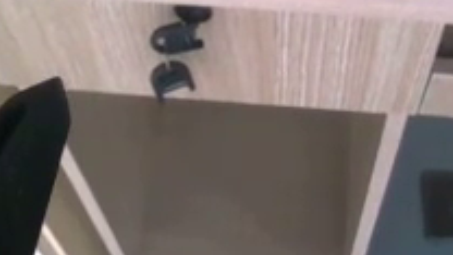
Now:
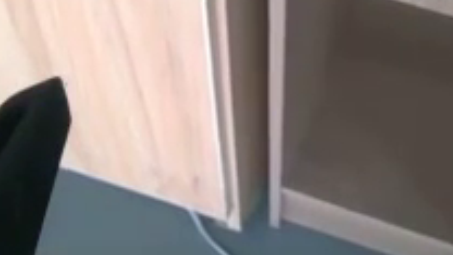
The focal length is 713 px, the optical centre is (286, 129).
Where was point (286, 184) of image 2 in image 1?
out of view
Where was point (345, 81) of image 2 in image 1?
[178, 137]
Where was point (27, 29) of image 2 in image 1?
out of view
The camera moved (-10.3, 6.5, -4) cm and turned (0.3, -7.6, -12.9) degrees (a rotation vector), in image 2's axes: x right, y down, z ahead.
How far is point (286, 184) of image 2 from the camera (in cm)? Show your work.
Match in image 1: out of view, so can't triangulate
Depth ≈ 94.1 cm
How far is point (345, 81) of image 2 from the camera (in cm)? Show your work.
Match in image 1: (178, 137)
Lens distortion: small
Corrected for the turn = (178, 137) rotated by (-0.3, 7.6, 12.9) degrees = (273, 127)
Disparity in x = 273 - 345 = -72 px
Pixels from centre = 273 - 286 = -13 px
Depth = (focal length × move right - pixels from centre × move ahead) / disparity = (713 × (-10.3) - (-13) × (-4)) / (-72) = (-7343.9 - 52) / (-72) = -7395.9 / (-72) = 102.7 cm
